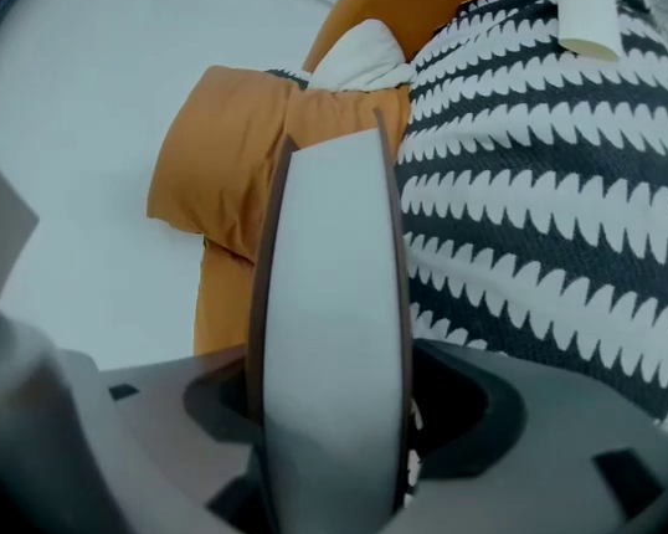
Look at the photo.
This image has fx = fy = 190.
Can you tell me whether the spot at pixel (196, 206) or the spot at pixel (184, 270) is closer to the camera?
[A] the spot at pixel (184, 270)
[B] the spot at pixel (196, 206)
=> B
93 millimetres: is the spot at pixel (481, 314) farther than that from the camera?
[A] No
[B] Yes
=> B
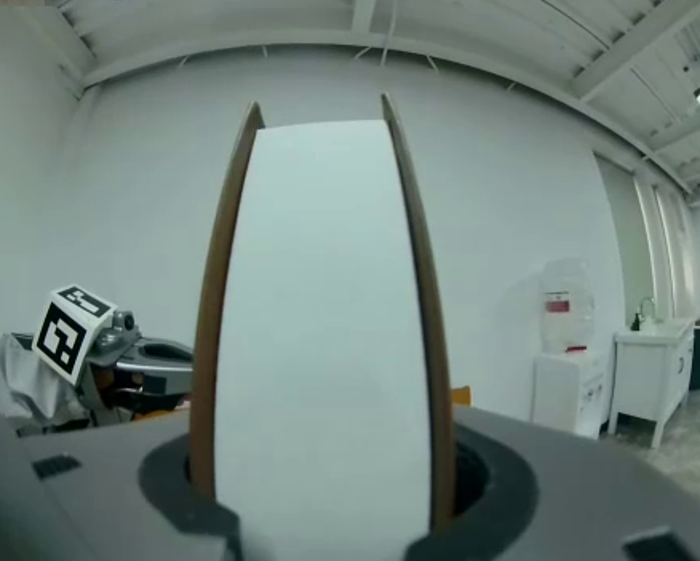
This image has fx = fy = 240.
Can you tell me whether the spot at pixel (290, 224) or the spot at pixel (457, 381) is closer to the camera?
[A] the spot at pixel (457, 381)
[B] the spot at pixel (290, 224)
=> B
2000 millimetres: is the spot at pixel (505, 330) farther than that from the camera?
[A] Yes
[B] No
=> B
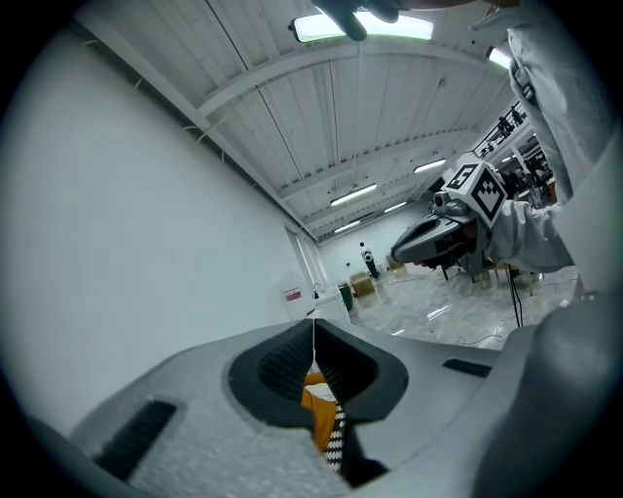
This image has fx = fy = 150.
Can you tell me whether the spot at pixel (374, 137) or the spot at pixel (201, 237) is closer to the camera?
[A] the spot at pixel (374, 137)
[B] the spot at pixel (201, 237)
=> B
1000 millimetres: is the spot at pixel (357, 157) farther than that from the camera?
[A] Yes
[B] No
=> A
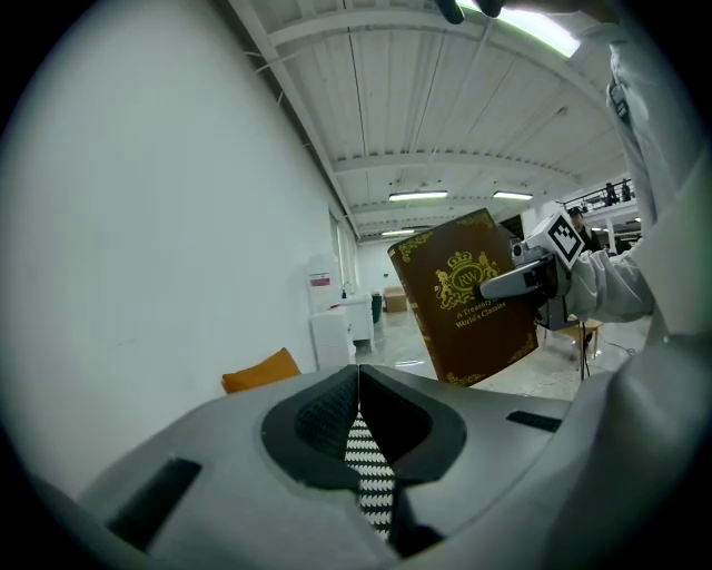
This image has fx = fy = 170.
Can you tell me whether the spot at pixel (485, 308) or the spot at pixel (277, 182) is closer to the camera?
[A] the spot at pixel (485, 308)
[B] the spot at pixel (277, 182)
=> A
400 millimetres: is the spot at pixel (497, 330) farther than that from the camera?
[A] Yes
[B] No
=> B
